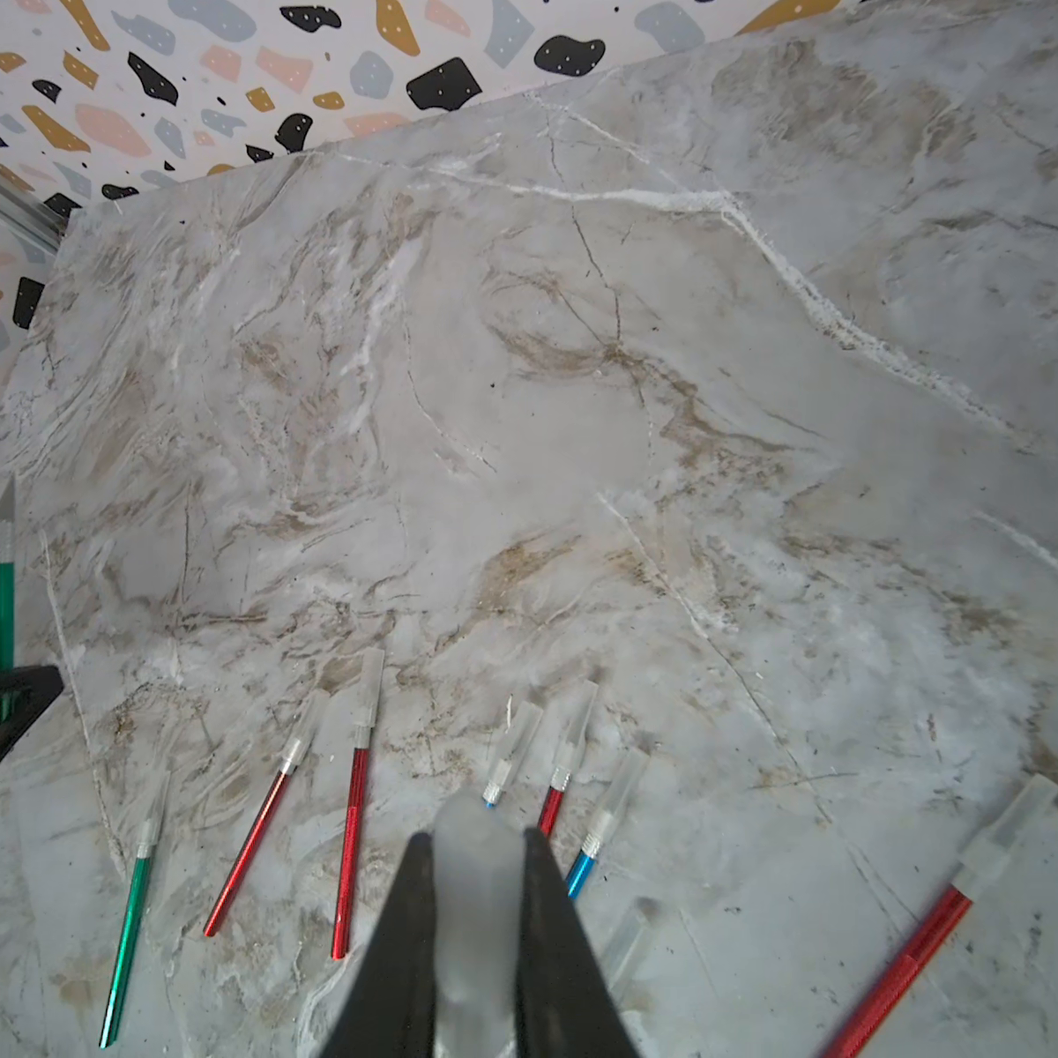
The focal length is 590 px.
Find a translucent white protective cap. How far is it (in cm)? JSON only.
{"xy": [987, 853], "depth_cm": 21.0}
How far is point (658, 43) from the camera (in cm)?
39.4
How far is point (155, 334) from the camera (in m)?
0.530
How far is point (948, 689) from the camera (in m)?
0.233
